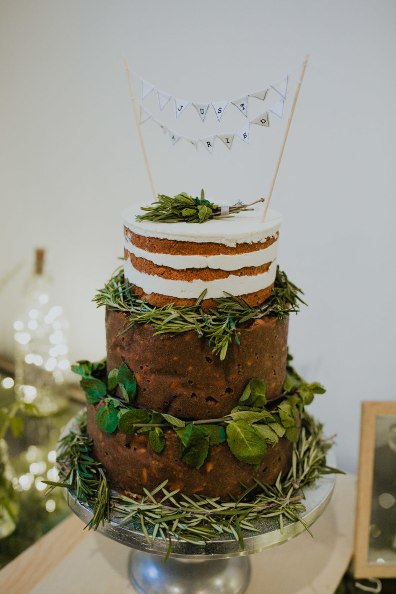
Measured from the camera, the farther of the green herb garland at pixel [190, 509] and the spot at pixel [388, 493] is the spot at pixel [388, 493].
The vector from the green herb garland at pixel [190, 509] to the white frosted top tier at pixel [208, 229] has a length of 30.4 cm.
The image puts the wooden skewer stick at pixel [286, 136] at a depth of 73.4 cm.
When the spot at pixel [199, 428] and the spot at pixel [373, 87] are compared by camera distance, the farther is the spot at pixel [373, 87].
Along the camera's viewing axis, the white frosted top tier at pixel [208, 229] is 73.2 cm out.
